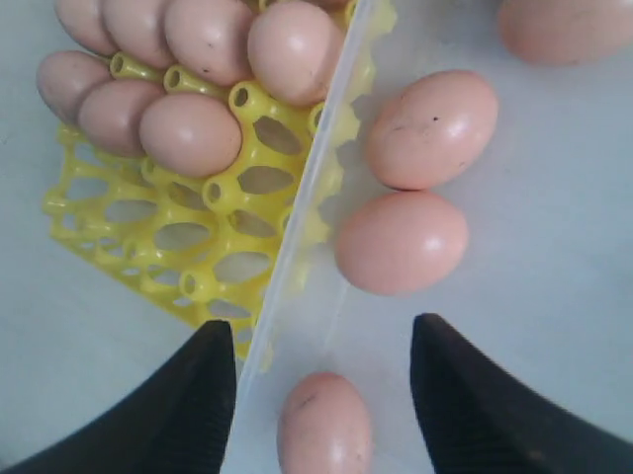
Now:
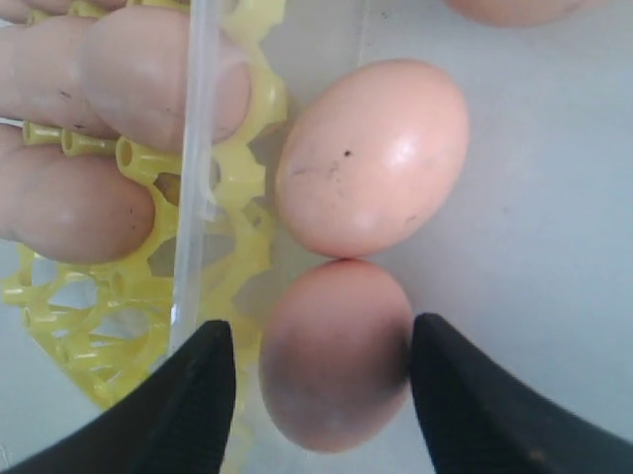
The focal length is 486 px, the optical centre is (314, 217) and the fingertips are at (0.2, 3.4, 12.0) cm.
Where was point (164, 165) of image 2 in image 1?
[270, 110]
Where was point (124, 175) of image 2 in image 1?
[232, 112]
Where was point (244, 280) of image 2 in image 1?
[325, 198]
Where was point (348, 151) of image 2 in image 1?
[436, 117]
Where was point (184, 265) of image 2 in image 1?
[312, 179]
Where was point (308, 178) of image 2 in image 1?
[405, 131]
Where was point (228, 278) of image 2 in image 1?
[319, 195]
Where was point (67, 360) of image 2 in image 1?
[130, 257]
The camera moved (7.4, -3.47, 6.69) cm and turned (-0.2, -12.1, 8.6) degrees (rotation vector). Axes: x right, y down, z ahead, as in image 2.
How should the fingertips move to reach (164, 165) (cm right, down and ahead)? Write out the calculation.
In image 1: (270, 110)
Lens distortion: small
Without the rotation = (270, 110) rotated by (0.2, 12.1, -8.6) degrees = (357, 108)
Shift in x = 357 - 164 = 193 px
Pixels from centre = 357 - 314 = 43 px
Depth = (focal length * move right - pixels from centre * move ahead) / shift = (486 * 7.4 - 43 * 6.69) / 193 = (3596.4 - 287.67) / 193 = 3308.73 / 193 = 17.1 cm
Right of the camera = (x - centre x) * depth / focal length = (164 - 314) * 17.1 / 486 = -5.3 cm
Down from the camera = (y - centre y) * depth / focal length = (165 - 217) * 17.1 / 486 = -1.8 cm
Offset = (right, down, depth) - fingertips = (-5.3, -1.8, 17.1) - (0.2, 3.4, 12.0) = (-5.5, -5.2, 5.1) cm
Between the fingers? no
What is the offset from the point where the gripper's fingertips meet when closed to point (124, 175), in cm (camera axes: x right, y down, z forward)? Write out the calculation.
In image 1: (232, 112)
Lens distortion: small
Without the rotation = (232, 112) rotated by (0.2, 12.1, -8.6) degrees = (320, 118)
Shift in x = 320 - 124 = 196 px
Pixels from centre = 320 - 314 = 6 px
Depth = (focal length * move right - pixels from centre * move ahead) / shift = (486 * 7.4 - 6 * 6.69) / 196 = (3596.4 - 40.14) / 196 = 3556.26 / 196 = 18.1 cm
Right of the camera = (x - centre x) * depth / focal length = (124 - 314) * 18.1 / 486 = -7.1 cm
Down from the camera = (y - centre y) * depth / focal length = (175 - 217) * 18.1 / 486 = -1.6 cm
Offset = (right, down, depth) - fingertips = (-7.1, -1.6, 18.1) - (0.2, 3.4, 12.0) = (-7.3, -5.0, 6.1) cm
Between the fingers? no
